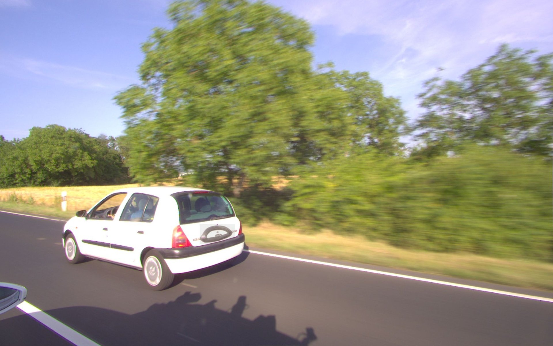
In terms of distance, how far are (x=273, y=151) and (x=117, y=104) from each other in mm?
5819

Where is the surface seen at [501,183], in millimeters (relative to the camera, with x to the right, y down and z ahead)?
(5542, 114, 6976)

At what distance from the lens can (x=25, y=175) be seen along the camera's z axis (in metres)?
47.4

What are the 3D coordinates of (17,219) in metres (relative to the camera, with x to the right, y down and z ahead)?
(-10.16, 1.54, 11.08)

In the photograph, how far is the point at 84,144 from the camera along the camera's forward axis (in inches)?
2017

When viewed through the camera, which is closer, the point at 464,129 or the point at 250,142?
the point at 250,142

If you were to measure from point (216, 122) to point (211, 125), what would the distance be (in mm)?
285

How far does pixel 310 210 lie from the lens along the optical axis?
9907 millimetres

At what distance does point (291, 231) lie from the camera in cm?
1093

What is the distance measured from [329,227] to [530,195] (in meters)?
5.05

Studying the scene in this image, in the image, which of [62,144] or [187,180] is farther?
[62,144]

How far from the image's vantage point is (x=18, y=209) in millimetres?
14946

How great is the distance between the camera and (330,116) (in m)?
10.8

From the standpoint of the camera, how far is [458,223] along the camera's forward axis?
21.3 feet

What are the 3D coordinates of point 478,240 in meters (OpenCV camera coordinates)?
(4.52, 1.32, 6.32)

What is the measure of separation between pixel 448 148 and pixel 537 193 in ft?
35.2

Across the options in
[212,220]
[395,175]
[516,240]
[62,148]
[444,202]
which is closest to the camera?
[212,220]

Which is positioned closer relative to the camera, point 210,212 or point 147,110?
point 210,212

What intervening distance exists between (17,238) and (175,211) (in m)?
6.56

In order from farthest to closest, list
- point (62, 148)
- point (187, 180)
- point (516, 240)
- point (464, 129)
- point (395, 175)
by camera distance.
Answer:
point (62, 148) → point (464, 129) → point (187, 180) → point (395, 175) → point (516, 240)

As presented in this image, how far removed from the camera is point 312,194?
9.93 meters

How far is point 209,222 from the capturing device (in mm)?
3569

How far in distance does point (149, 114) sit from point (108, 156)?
202 ft
